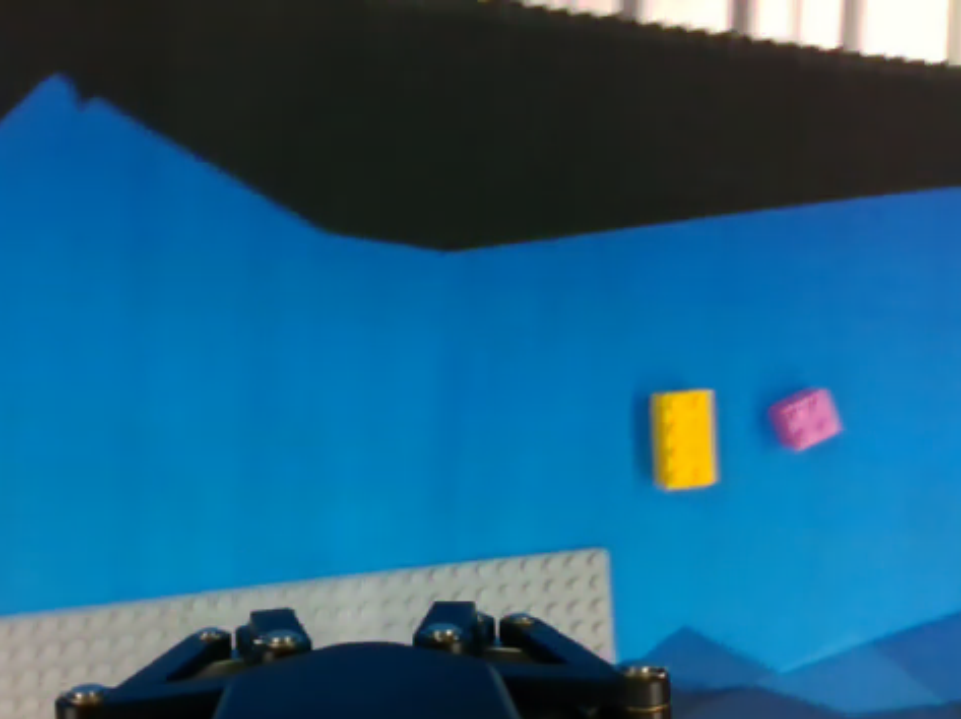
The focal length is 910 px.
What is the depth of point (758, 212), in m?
0.316
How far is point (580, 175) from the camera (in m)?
0.309
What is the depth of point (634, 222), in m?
0.312
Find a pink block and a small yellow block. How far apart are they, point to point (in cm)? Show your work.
Pink block: pixel (803, 415), depth: about 31.6 cm
Small yellow block: pixel (681, 407), depth: about 31.1 cm
Difference in the image plane: about 4.3 cm
Depth difference = 31.6 - 31.1 = 0.5 cm
Total distance = sqrt(difference in the image plane^2 + depth difference^2) = sqrt(4.3^2 + 0.5^2) = 4.3 cm
